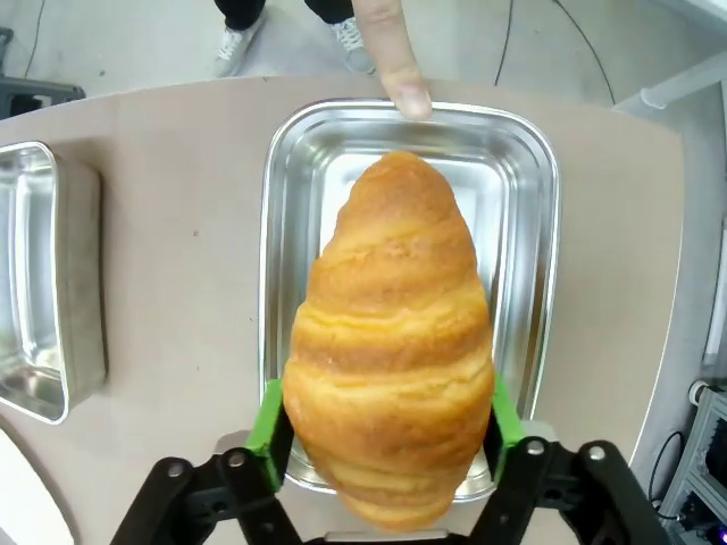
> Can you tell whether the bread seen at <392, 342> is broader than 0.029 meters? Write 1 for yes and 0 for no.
1
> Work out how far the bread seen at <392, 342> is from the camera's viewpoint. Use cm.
10.4 centimeters
